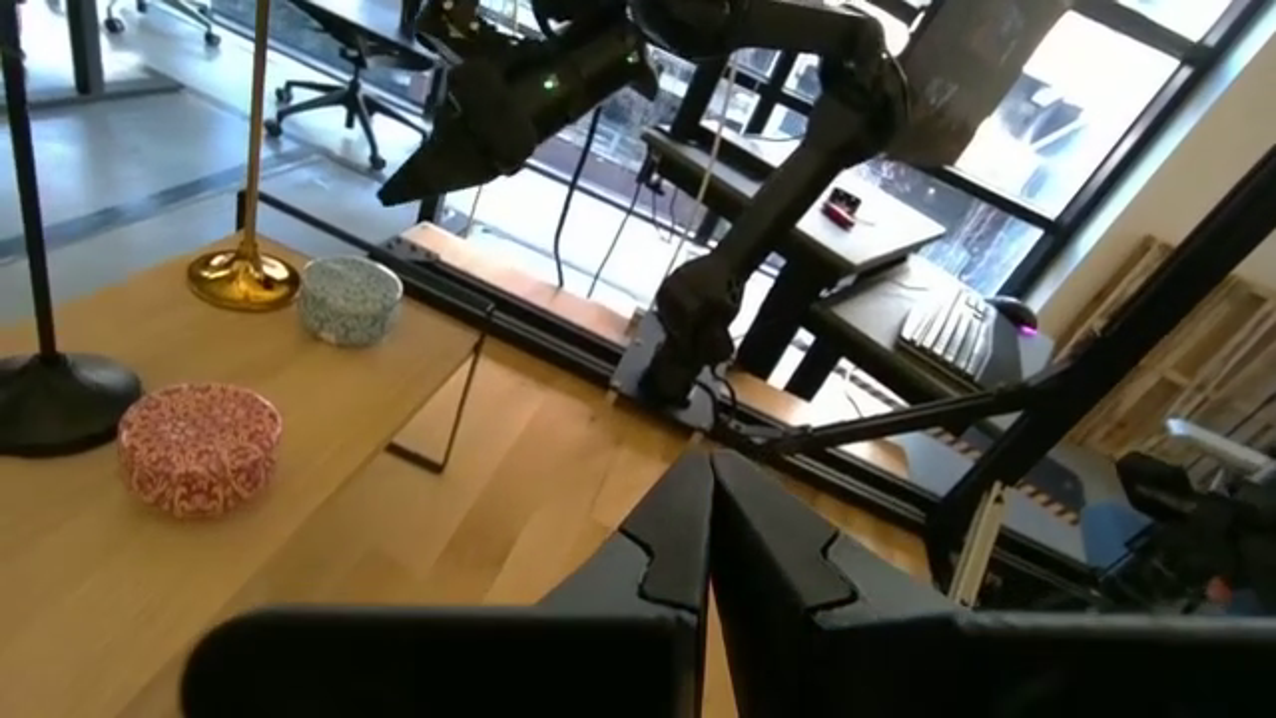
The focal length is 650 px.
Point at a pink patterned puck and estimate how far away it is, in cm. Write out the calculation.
Location: (202, 429)
Opposite edges: (199, 385), (199, 517)
Size in pixels = 517 - 385 = 132 px
Physical size ≈ 6.2 cm
Distance = focal length * physical size / size in pixels = 650 * 6.2 / 132 = 30.5 cm
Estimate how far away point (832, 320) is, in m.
1.01
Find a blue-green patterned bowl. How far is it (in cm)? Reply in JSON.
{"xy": [351, 290], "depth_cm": 41.2}
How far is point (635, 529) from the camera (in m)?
0.07
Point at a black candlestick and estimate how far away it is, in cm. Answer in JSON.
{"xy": [68, 391], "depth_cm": 29.6}
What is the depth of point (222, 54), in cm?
302.2
